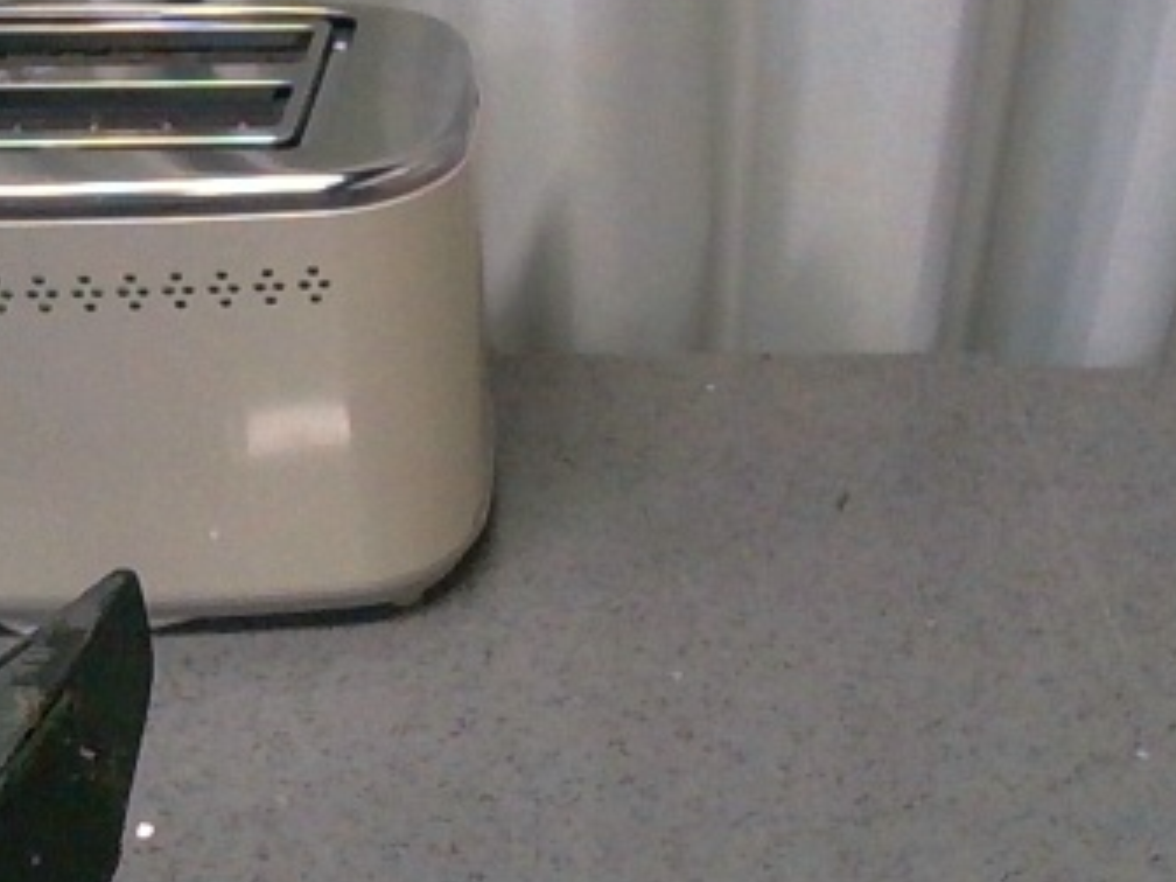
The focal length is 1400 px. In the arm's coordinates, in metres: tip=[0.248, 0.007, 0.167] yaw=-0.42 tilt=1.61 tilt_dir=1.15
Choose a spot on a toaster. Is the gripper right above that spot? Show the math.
Toaster: pixel (92, 320)
Spot straight below the gripper: below the image
Error right in the image ≈ -0.159 m
Error up in the image ≈ 0.287 m
Image right, in the arm's axes = (cos(yaw), sin(yaw)) = (cos(-0.42), sin(-0.42)) = (0.913, -0.408)
Image up, in the arm's axes = (-sin(yaw), cos(yaw)) = (0.408, 0.913)
Move = error right * image right + error up * image up = -0.159 * (0.913, -0.408) + 0.287 * (0.408, 0.913) = (-0.028, 0.327) m
Target = tip + move = (0.248, 0.007) + (-0.028, 0.327) = (0.220, 0.334) m
Length of the move = sqrt((-0.028)^2 + 0.327^2) = 0.328 m
Lined up (within 0.02 m)? 0.328 >= 0.02, so no
